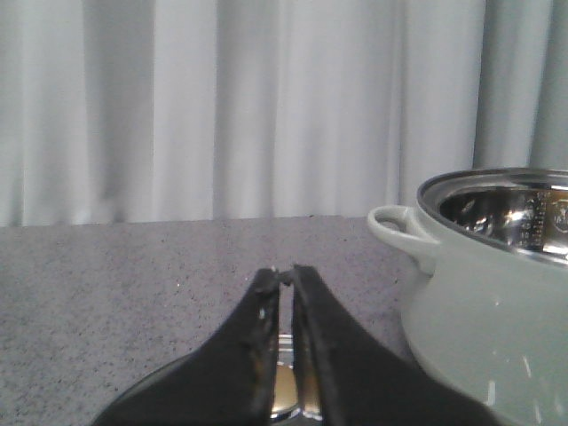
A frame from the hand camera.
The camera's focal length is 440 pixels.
Query: Please report the distance between the lens and the pot seen at (479, 328).
Result: roughly 25.4cm
Query: Please report the distance between the lens and pixel (392, 347).
Result: roughly 37.5cm
Query: Please report the distance between the lens and pixel (317, 317).
Result: roughly 8.5cm
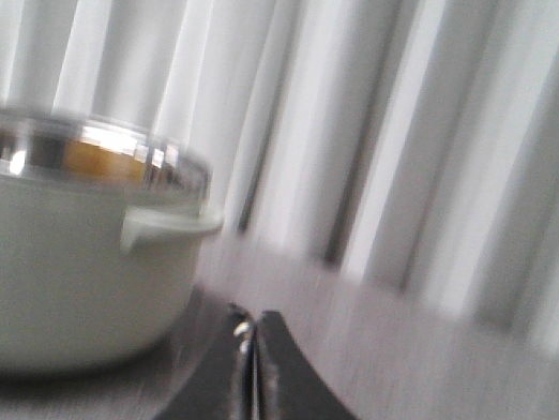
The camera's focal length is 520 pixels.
Query: Please report the distance between the lens and the pot seen at (44, 258).
Result: roughly 29.8cm
Query: Please report the distance between the lens and pixel (527, 54).
Result: roughly 63.2cm
Query: Please report the distance between the lens and pixel (359, 39).
Result: roughly 68.4cm
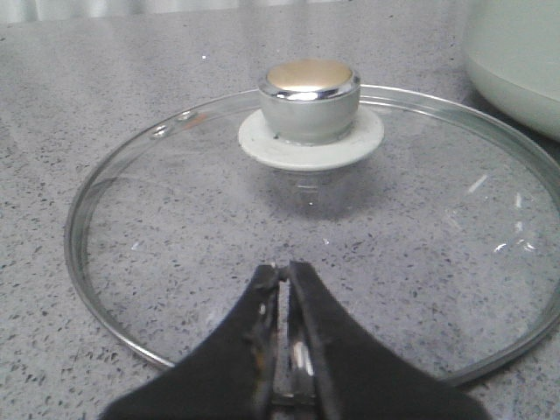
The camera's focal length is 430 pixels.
Query: Please report the distance between the lens and the pot seen at (516, 61).
Result: roughly 22.8cm
Query: Please report the distance between the lens and pixel (420, 47).
Result: roughly 41.6cm
Query: Please report the distance between the lens and the chrome knob seen at (308, 100).
Result: roughly 17.6cm
